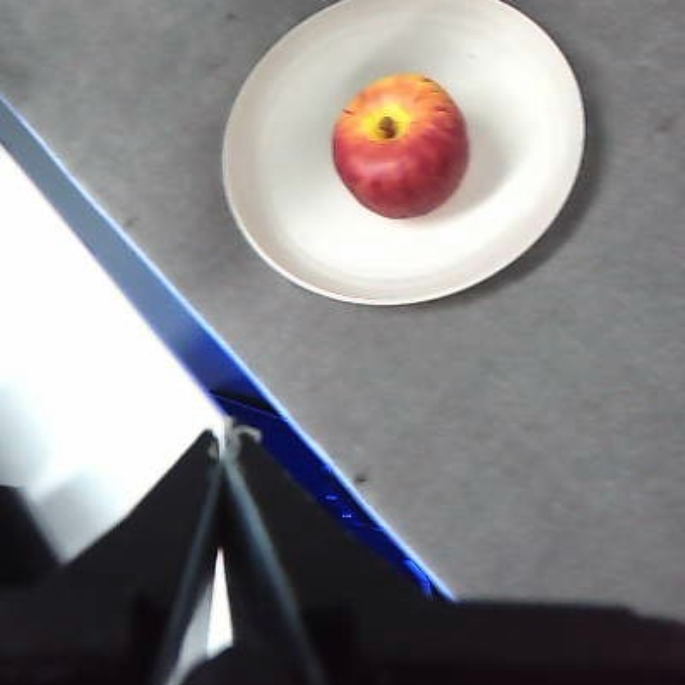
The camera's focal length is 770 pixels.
<question>If you had to point to where the plate located at (x=514, y=86) isn't, would you point left or right of centre?</question>
<answer>left</answer>
<question>If the left and right halves of the photo were swapped, would the part of the plate located at (x=514, y=86) end up in the right half?</question>
<answer>no</answer>
<question>If a sorter got both items wrong, which would it have put in the 'small' bin: the apple or the plate located at (x=514, y=86)?</question>
<answer>the plate</answer>
<question>If both were equally far from the lens, would the plate located at (x=514, y=86) block more of the view behind it than the apple?</question>
<answer>yes</answer>
